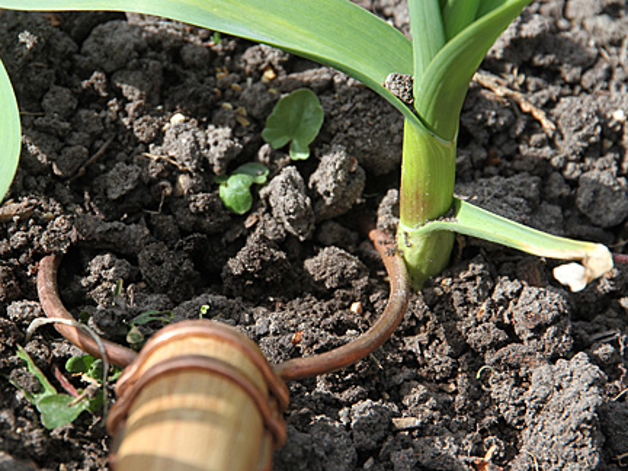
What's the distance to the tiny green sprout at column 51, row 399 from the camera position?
30.6 cm
